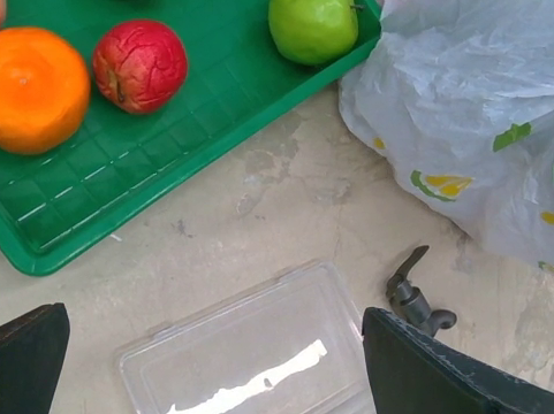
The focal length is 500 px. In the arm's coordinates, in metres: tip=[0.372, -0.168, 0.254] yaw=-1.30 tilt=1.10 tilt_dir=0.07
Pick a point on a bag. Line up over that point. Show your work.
Bag: pixel (517, 43)
Spot straight below the gripper: (108, 336)
Offset right in the picture ≈ 0.220 m
Offset up in the picture ≈ 0.182 m
Picture right, in the arm's axes = (cos(yaw), sin(yaw)) = (cos(-1.30), sin(-1.30)) = (0.267, -0.964)
Picture up, in the arm's axes = (-sin(yaw), cos(yaw)) = (0.964, 0.267)
Move = offset right × picture right + offset up × picture up = 0.220 × (0.267, -0.964) + 0.182 × (0.964, 0.267) = (0.234, -0.163) m
Goal = tip + move = (0.372, -0.168) + (0.234, -0.163) = (0.606, -0.331) m
Distance to move = √(0.234² + (-0.163)²) = 0.285 m
Lined up already (within 0.02 m)? 0.285 ≥ 0.02, so no
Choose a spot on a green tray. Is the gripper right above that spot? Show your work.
Green tray: pixel (53, 200)
Spot straight below the gripper: (108, 336)
Offset right in the picture ≈ -0.046 m
Offset up in the picture ≈ 0.096 m
Picture right, in the arm's axes = (cos(yaw), sin(yaw)) = (cos(-1.30), sin(-1.30)) = (0.267, -0.964)
Picture up, in the arm's axes = (-sin(yaw), cos(yaw)) = (0.964, 0.267)
Move = offset right × picture right + offset up × picture up = -0.046 × (0.267, -0.964) + 0.096 × (0.964, 0.267) = (0.080, 0.070) m
Goal = tip + move = (0.372, -0.168) + (0.080, 0.070) = (0.452, -0.098) m
Distance to move = √(0.080² + 0.070²) = 0.106 m
Lined up (within 0.02 m)? 0.106 ≥ 0.02, so no
